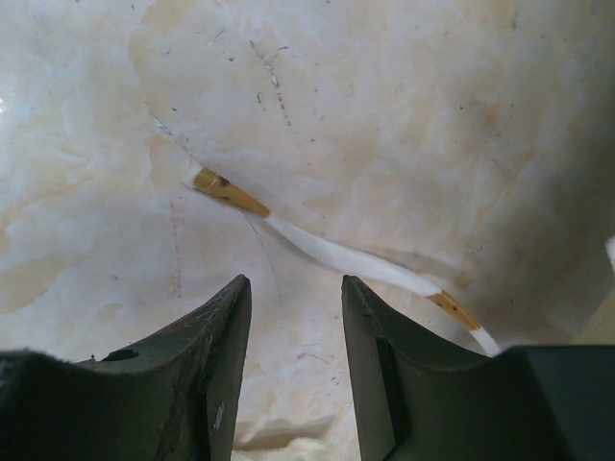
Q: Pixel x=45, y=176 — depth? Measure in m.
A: It's roughly 0.116 meters from the lens.
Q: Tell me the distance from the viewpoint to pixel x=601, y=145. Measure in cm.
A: 24.7 centimeters, roughly.
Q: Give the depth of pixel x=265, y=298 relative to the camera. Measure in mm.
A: 182 millimeters, roughly.
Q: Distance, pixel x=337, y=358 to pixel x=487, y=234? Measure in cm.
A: 12.4 centimeters or so.
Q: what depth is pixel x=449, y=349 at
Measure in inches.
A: Close to 3.1 inches.
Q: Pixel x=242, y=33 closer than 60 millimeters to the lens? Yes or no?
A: No
